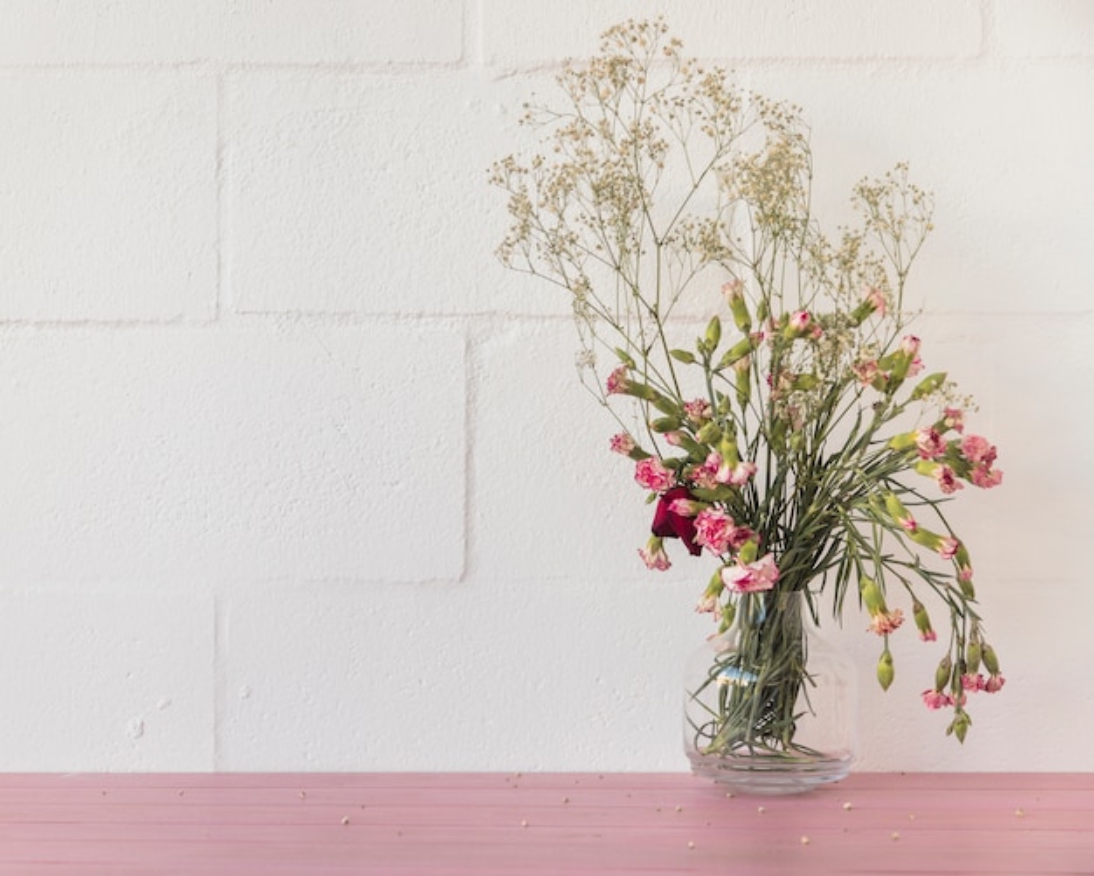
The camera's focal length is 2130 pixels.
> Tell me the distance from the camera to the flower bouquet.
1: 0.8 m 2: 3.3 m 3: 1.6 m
3: 1.6 m
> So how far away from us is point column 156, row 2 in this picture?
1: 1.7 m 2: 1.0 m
1: 1.7 m
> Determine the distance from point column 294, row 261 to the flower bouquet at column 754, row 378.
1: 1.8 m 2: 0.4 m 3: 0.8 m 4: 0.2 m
2: 0.4 m
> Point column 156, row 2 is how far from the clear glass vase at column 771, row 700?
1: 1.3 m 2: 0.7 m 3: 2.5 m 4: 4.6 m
2: 0.7 m
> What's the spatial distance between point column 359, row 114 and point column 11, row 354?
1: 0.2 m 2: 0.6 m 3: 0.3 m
3: 0.3 m
